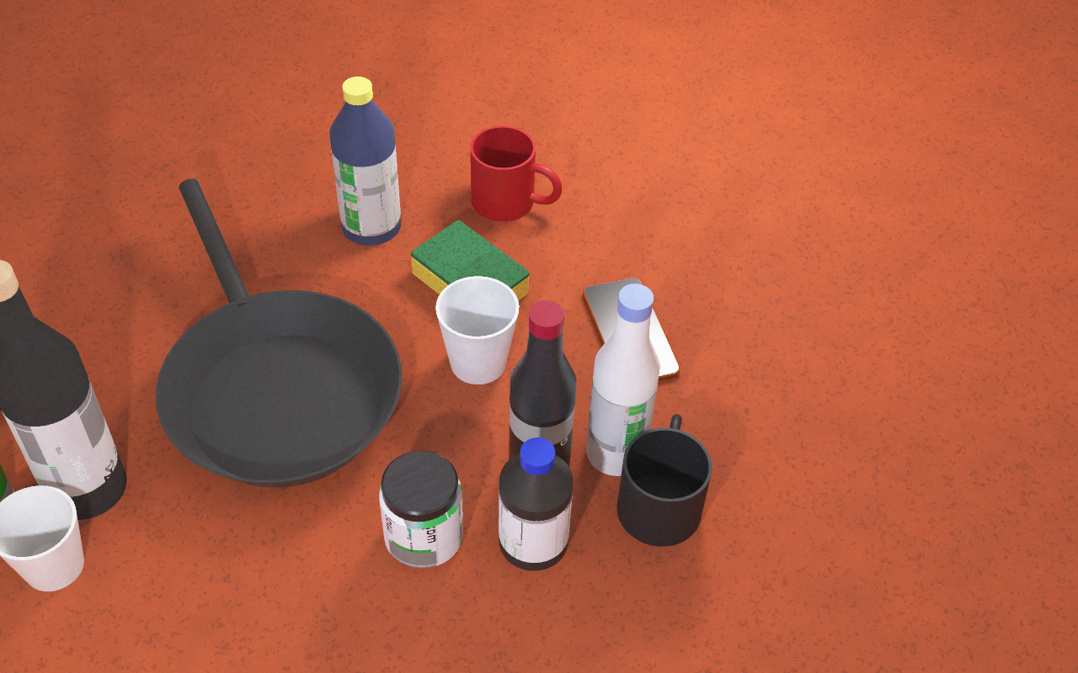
**Guess how far the jar at pixel x=421, y=509 is from the lens.**
Approximately 3.7 ft.

**camera to the bottle at pixel x=365, y=167 distance pls**
Approximately 4.4 ft.

**I want the one farther from the camera, pixel x=12, y=358 or the mug at pixel x=507, y=184.**
The mug at pixel x=507, y=184.

**the depth at pixel x=79, y=433?**
Approximately 3.7 ft.

